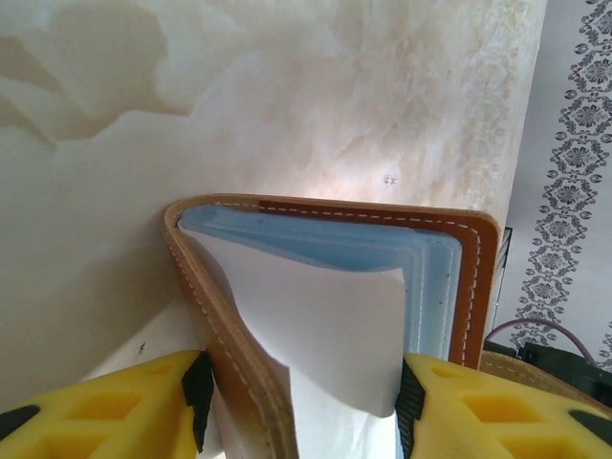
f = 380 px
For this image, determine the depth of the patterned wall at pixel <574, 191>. 58 centimetres
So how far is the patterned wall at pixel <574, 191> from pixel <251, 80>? 64 centimetres
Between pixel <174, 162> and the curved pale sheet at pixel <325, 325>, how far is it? 6 centimetres
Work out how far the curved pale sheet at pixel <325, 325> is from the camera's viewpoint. 8 centimetres
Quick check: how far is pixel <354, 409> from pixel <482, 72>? 32 centimetres
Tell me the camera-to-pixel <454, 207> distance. 33 centimetres
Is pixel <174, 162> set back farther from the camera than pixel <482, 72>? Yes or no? no
